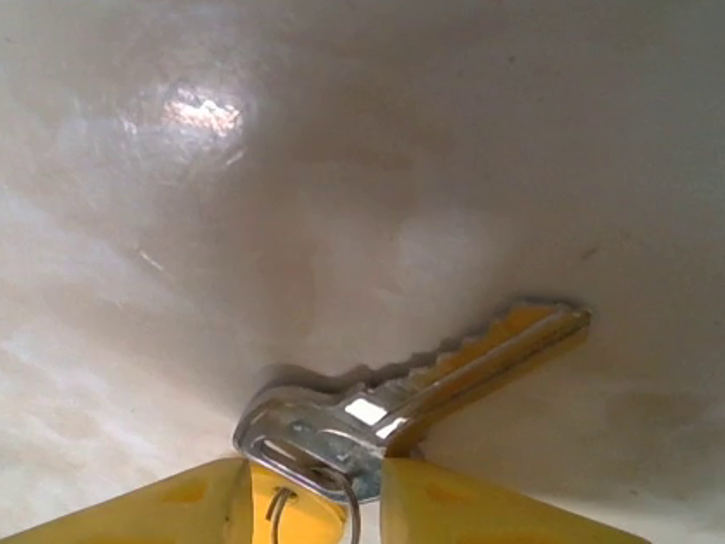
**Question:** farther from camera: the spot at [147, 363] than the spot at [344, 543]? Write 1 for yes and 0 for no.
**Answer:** 0

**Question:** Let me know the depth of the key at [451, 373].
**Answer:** roughly 0.080 m

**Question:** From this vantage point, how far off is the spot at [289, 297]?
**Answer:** roughly 0.079 m

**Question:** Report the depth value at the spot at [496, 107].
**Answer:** roughly 0.057 m

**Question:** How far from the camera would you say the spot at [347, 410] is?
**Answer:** roughly 0.088 m

